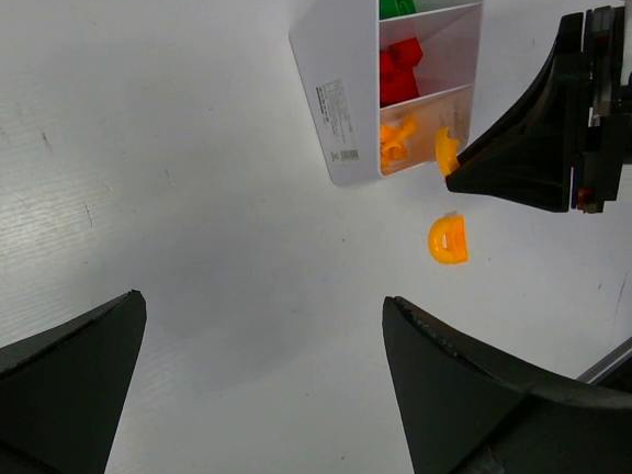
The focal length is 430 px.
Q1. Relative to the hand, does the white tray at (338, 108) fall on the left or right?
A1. Right!

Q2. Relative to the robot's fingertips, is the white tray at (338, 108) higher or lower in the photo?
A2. In the photo, the white tray at (338, 108) appears higher than the robot's fingertips.

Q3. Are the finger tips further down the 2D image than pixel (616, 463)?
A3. No.

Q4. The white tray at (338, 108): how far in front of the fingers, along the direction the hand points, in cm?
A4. About 22 cm along the axis.

